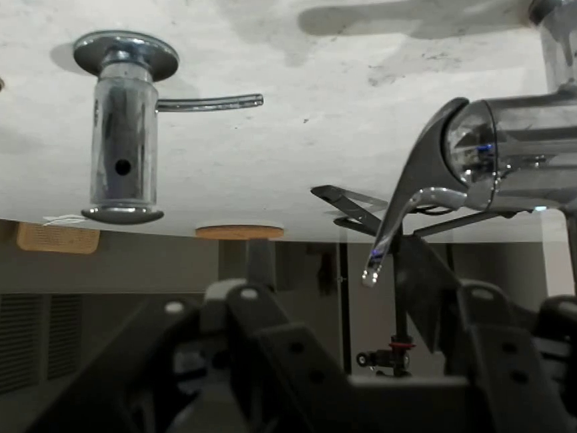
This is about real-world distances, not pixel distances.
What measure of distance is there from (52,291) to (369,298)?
3729mm

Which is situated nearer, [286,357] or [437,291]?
[286,357]

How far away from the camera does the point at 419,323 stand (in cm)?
15.5

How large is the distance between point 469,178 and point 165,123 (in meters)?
0.221

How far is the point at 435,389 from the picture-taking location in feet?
0.321

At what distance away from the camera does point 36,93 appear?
0.276 m

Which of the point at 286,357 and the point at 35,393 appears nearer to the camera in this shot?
the point at 286,357

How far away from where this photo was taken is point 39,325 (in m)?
5.811

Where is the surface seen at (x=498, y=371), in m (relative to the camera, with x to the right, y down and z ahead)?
(0.038, 0.029, 0.094)

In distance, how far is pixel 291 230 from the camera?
3.618 ft

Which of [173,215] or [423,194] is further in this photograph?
[173,215]

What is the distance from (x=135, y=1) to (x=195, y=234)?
97.7 cm

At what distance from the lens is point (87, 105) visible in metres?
0.299

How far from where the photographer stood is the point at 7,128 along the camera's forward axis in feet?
1.106

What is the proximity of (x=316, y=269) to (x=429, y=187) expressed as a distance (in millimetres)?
7002

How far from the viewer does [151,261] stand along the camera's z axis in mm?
6136

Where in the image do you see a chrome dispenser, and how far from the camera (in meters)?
[124,147], 0.215 meters

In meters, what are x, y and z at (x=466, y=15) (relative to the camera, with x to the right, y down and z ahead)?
(0.075, -0.086, 0.216)
